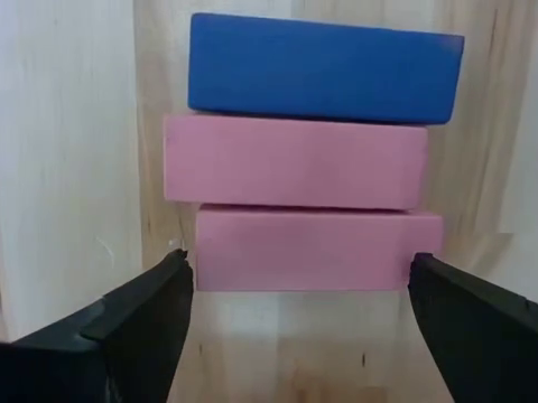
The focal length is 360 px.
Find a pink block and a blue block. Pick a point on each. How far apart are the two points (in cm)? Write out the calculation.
Pink block: at (240, 160), depth ~ 10.0 cm
Blue block: at (275, 67), depth ~ 9.7 cm
Offset across the image ~ 2.6 cm
Depth offset = 10.0 - 9.7 = 0.3 cm
Total distance = sqrt(offset across the image**2 + depth offset**2) = sqrt(2.6**2 + 0.3**2) = 2.6 cm
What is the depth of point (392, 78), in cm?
9.9
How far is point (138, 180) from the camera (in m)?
0.11
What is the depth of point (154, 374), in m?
0.08
